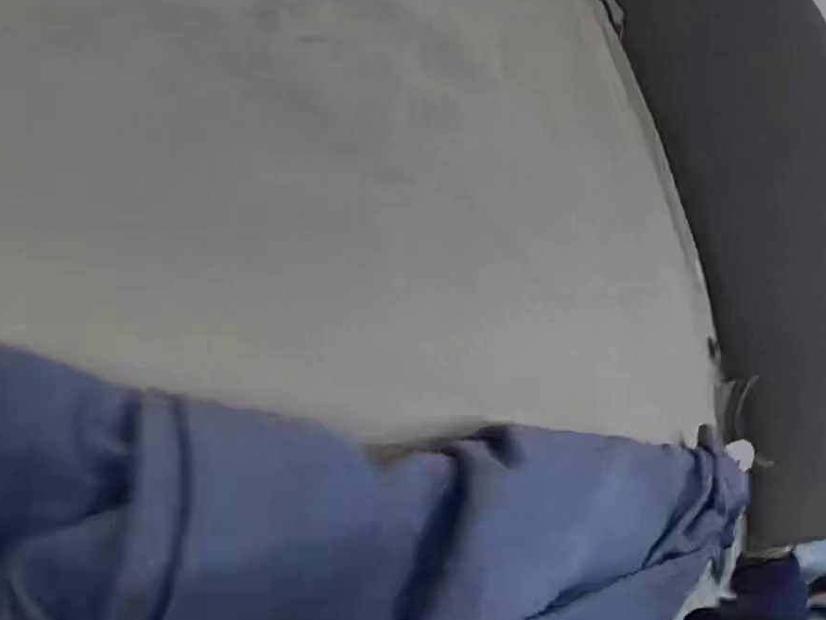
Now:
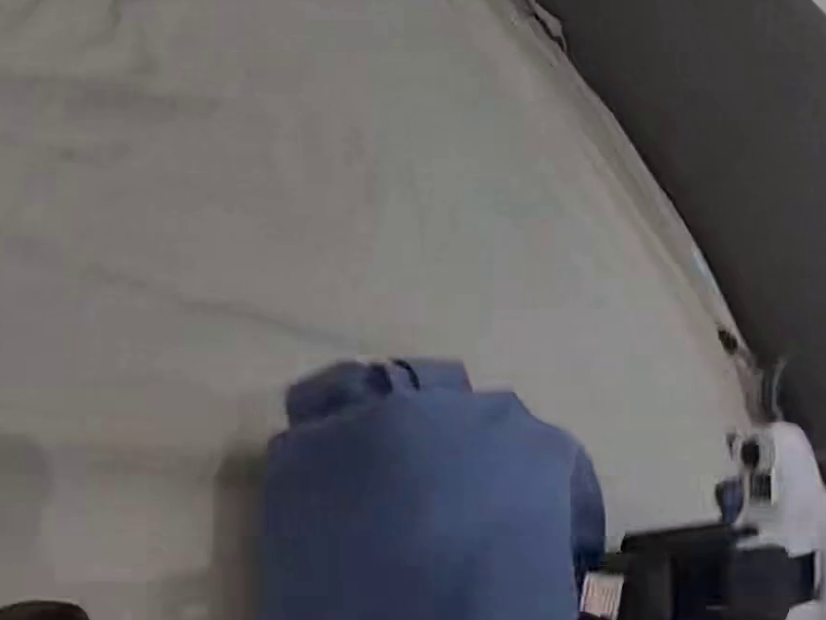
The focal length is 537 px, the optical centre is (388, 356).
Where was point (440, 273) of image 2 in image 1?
[613, 279]
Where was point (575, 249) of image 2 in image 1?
[657, 262]
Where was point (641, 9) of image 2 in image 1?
[699, 26]
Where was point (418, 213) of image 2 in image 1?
[600, 221]
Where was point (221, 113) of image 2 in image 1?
[509, 101]
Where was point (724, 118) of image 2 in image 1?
[749, 152]
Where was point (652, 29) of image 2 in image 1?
[705, 48]
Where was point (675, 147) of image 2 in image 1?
[697, 162]
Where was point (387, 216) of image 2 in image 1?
[589, 223]
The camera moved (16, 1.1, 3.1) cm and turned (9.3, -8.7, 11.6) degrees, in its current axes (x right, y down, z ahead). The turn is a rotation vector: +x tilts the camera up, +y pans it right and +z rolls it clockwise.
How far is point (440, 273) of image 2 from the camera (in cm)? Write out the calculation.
Same point in image 1: (613, 279)
Lens distortion: too large to triangulate
Estimated depth ~ 28.0 cm
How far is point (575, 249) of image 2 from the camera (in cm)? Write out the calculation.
Same point in image 1: (657, 262)
Lens distortion: too large to triangulate
Estimated depth ~ 40.6 cm
